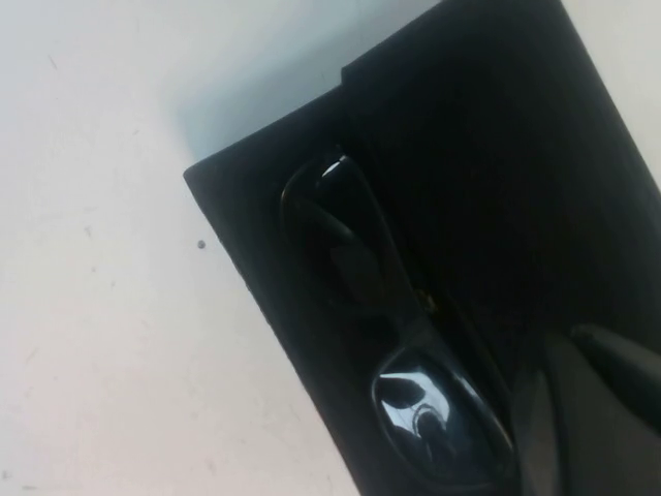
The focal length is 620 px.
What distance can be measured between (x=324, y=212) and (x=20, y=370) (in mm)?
155

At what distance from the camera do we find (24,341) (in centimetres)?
27.6

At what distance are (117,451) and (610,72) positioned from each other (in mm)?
259

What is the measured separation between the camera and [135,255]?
270 millimetres

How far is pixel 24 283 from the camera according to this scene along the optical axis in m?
0.28

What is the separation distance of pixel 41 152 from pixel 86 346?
0.283 ft

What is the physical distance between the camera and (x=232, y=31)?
26.5 centimetres

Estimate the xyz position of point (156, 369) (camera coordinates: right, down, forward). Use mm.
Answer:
(-74, 47, 271)

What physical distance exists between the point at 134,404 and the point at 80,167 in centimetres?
10.5

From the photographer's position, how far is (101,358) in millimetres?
273

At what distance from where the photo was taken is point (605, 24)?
0.25m

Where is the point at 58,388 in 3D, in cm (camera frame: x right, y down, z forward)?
(-11.7, 5.5, 27.5)

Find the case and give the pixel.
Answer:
(496, 134)

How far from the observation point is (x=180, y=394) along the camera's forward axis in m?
0.27

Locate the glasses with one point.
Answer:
(426, 415)

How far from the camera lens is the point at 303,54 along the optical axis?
0.26m
